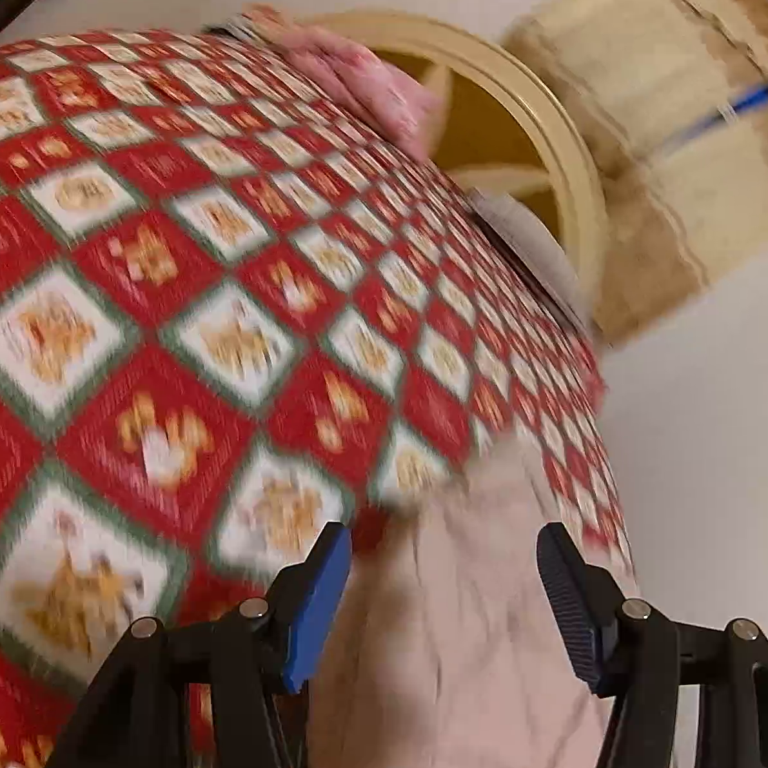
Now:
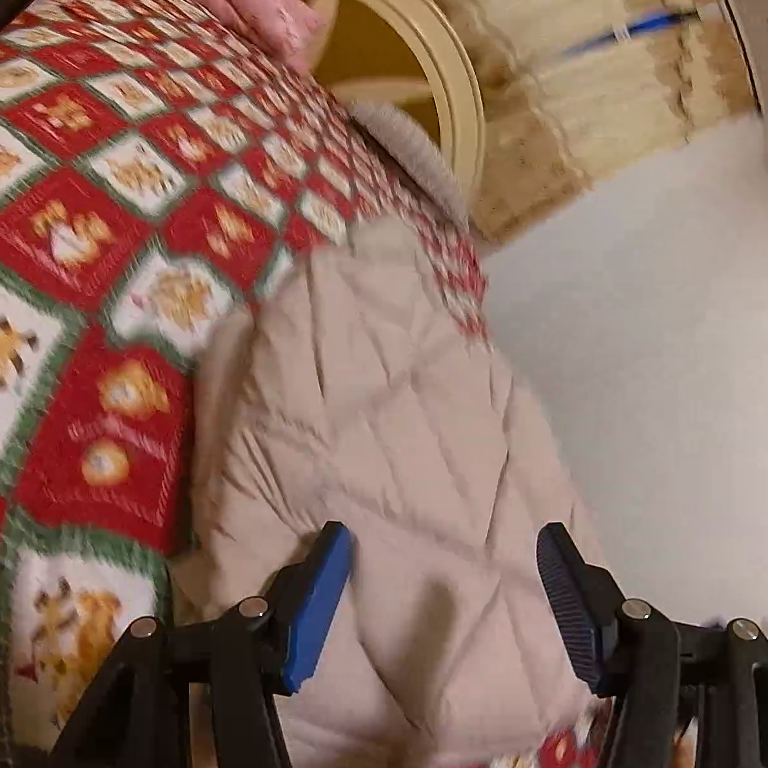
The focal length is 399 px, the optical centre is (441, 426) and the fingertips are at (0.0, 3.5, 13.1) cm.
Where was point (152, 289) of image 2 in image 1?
[257, 497]
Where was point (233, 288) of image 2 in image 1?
[343, 490]
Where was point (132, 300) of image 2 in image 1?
[236, 512]
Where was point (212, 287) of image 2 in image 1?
[321, 495]
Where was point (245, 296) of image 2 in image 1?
[356, 499]
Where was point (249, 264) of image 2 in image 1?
[361, 454]
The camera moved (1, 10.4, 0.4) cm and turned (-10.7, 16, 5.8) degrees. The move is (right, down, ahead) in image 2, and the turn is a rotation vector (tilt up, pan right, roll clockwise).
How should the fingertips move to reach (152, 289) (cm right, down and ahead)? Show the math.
Match in image 1: (257, 497)
Lens distortion: too large to triangulate
Depth by eye: about 17.4 cm
Right of the camera: about -16.6 cm
Down from the camera: about -7.9 cm
Offset = (right, down, depth) - fingertips = (-16.6, -7.9, 17.4) - (0.0, 3.5, 13.1) = (-16.6, -11.4, 4.3) cm
Between the fingers? no
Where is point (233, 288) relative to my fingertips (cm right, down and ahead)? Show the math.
Match in image 1: (343, 490)
Lens distortion: too large to triangulate
Depth by eye: about 23.9 cm
Right of the camera: about -14.6 cm
Down from the camera: about -9.6 cm
Offset = (right, down, depth) - fingertips = (-14.6, -9.6, 23.9) - (0.0, 3.5, 13.1) = (-14.6, -13.1, 10.8) cm
Between the fingers? no
